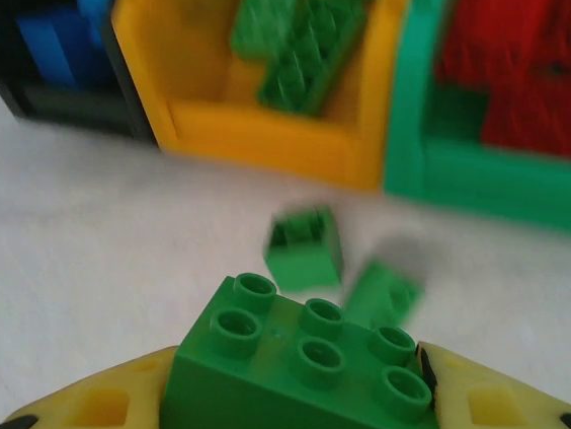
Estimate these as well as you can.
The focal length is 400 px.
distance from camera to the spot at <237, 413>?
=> about 64 millimetres
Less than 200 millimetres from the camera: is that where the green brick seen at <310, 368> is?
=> yes
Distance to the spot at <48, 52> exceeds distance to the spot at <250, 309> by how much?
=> about 159 millimetres
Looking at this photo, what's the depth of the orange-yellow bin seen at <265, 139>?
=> about 183 millimetres
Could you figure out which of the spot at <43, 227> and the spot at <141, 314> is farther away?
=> the spot at <43, 227>
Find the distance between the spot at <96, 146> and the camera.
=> about 275 millimetres
